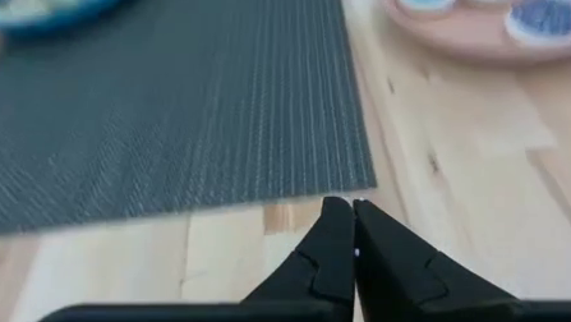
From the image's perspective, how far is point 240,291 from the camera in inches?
8.37

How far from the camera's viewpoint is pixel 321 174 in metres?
0.250

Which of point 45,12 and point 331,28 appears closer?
point 331,28

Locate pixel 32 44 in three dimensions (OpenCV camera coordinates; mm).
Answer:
(-259, -120, 435)

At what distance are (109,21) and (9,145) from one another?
0.568 feet

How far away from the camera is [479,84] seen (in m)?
0.271

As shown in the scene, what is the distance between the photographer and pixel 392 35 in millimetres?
325

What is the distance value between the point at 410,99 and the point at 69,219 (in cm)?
23.3

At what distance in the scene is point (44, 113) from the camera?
34.8 centimetres

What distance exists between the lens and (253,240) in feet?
0.753

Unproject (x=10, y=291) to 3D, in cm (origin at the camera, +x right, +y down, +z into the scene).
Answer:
(-15.2, 7.3, 24.1)

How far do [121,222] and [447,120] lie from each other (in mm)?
211

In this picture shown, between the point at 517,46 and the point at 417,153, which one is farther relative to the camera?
the point at 517,46

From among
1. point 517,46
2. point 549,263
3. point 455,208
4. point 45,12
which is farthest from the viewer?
point 45,12

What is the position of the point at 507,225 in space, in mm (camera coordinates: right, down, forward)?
(113, 33, 204)

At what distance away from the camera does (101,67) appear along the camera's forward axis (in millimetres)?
379

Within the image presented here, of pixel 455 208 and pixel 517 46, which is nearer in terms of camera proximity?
pixel 455 208

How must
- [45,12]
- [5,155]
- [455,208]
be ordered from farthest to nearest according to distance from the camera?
[45,12]
[5,155]
[455,208]

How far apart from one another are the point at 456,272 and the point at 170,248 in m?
0.197

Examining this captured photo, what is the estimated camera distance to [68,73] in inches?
15.02

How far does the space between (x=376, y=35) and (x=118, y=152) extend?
0.710 feet

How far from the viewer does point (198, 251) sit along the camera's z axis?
0.233 meters

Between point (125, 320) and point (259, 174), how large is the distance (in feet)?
0.732
